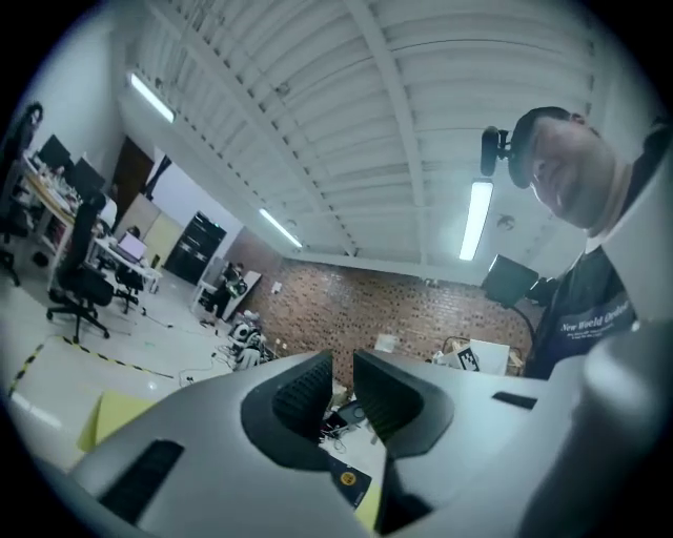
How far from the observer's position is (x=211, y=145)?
1.926 metres

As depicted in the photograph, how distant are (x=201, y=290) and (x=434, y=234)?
4.972 m

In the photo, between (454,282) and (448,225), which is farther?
(454,282)

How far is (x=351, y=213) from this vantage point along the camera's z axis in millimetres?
2547

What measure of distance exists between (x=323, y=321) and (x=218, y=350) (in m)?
1.925

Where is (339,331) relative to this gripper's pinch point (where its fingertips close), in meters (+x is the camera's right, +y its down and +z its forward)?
(-0.031, 1.027, 2.682)

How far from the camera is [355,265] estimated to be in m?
3.341

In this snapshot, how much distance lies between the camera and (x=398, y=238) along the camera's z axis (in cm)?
262.7

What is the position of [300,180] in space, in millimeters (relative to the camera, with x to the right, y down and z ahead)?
(-557, -1279, 2003)

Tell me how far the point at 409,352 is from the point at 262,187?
3822 mm

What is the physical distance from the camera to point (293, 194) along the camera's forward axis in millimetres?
2591

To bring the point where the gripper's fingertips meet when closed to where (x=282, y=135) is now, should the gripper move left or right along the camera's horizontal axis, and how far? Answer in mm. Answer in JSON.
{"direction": "left", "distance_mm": 734}

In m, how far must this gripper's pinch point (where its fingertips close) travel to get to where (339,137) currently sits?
2.015

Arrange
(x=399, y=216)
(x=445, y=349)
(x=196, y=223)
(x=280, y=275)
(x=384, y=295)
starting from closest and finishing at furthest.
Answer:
(x=445, y=349) < (x=399, y=216) < (x=384, y=295) < (x=280, y=275) < (x=196, y=223)

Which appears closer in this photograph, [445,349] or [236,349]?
[445,349]

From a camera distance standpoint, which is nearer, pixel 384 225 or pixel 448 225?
pixel 448 225

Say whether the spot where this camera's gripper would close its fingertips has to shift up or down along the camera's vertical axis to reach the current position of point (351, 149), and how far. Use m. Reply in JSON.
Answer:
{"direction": "up", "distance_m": 1.423}

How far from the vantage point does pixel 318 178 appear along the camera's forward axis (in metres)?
2.080

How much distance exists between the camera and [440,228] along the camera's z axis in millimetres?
2030

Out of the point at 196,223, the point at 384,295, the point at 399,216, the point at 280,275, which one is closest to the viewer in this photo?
the point at 399,216

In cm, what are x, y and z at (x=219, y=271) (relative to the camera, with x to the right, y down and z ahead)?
(-538.1, -2.1, 611.0)

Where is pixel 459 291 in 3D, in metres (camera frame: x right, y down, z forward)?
(1.872, 0.309, 2.180)

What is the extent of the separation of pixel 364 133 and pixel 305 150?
804mm

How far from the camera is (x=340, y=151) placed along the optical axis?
1599 millimetres

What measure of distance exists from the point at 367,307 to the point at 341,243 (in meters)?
1.334

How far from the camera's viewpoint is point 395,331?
235.7 centimetres

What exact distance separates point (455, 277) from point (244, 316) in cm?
468.0
